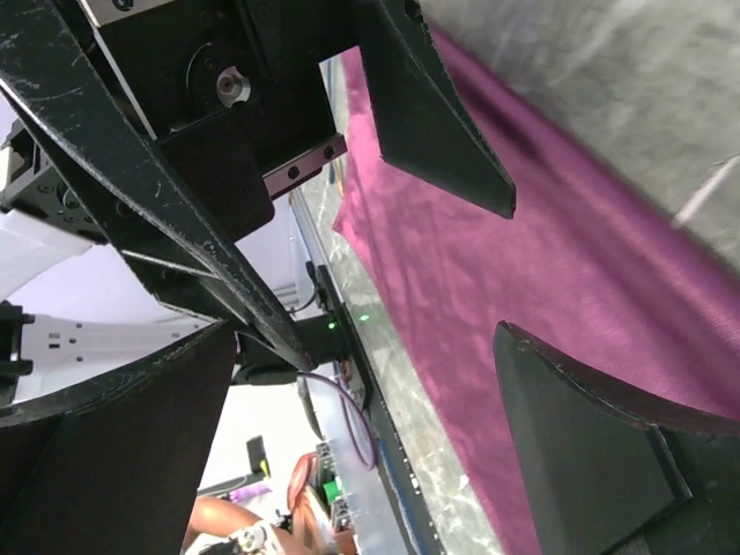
distance from fingertips to the cloth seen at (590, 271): 9.1 cm
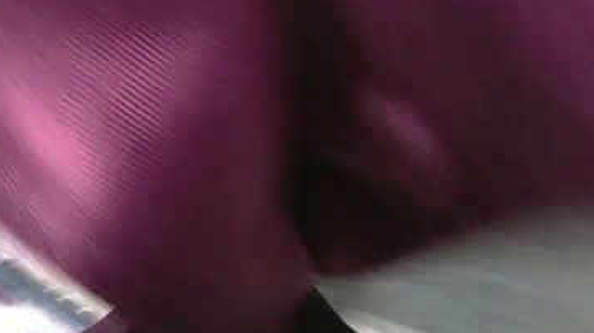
distance from fingertips to the cloth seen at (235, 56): 7.1 cm
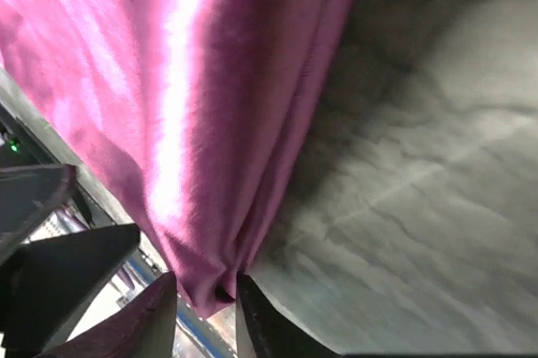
distance from fingertips to the cloth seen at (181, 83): 8.3 cm
